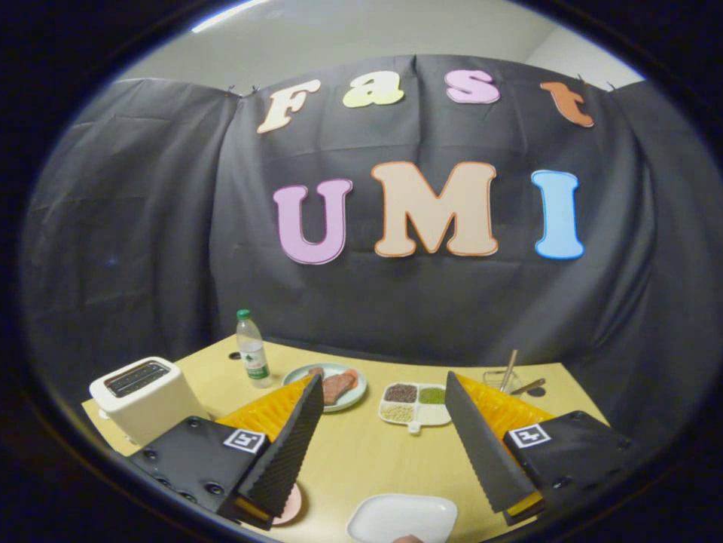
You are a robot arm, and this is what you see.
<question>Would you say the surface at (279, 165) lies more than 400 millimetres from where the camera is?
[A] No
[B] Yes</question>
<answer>[B] Yes</answer>
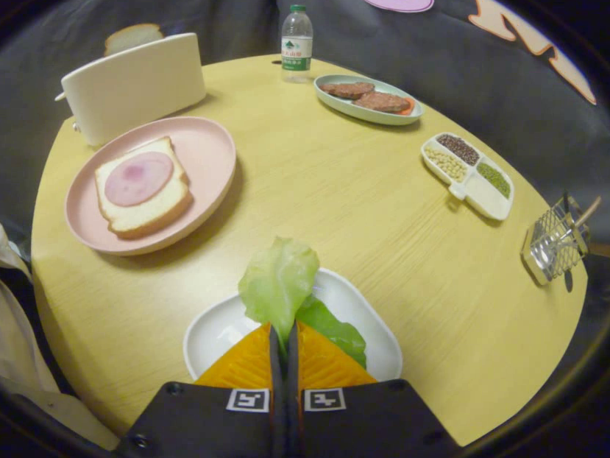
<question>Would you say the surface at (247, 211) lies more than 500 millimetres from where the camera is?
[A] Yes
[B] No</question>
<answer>[B] No</answer>
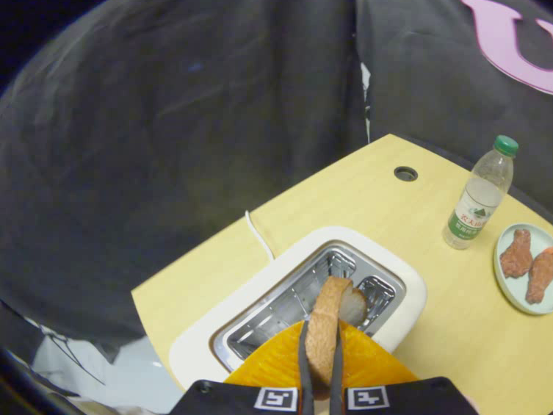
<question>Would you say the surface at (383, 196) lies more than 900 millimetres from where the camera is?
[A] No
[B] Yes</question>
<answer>[A] No</answer>
